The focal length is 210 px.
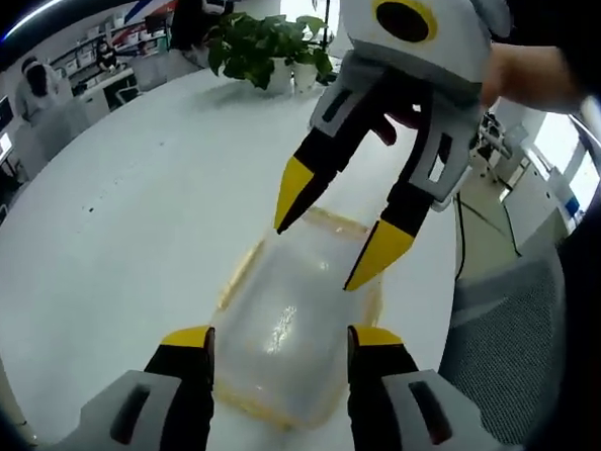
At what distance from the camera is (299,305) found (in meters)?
0.217

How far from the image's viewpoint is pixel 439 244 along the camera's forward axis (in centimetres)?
29.1

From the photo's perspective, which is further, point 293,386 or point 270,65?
point 270,65

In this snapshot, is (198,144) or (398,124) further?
(398,124)

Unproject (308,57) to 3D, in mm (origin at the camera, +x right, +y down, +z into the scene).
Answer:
(29, -476, 468)

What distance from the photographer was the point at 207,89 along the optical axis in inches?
23.74

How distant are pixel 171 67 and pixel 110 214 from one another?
3.658 ft

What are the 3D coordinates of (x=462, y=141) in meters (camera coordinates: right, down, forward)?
(0.084, -0.043, 0.080)

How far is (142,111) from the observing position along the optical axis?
506 mm

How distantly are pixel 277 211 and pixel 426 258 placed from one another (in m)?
0.242

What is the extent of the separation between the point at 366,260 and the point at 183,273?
206mm

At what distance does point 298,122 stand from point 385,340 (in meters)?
0.474

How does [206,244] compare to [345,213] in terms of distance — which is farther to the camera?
[345,213]

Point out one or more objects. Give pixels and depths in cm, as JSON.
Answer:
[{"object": "white round table", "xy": [125, 215], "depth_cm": 25.5}]

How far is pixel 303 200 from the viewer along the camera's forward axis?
140mm

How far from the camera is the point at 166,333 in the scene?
0.175 metres

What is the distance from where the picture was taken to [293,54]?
46.3 centimetres

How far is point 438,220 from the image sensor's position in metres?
0.322
